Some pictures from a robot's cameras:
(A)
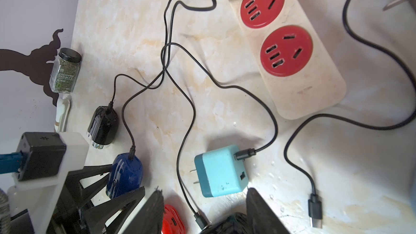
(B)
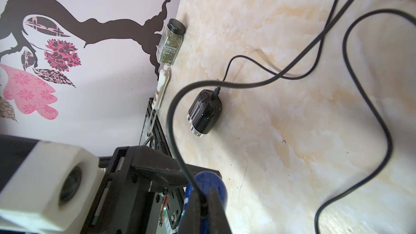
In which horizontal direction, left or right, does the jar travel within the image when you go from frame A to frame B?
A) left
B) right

B) right

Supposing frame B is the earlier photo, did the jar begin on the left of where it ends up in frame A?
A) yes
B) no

B) no

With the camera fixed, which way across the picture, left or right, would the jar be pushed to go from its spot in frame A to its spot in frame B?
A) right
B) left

A) right

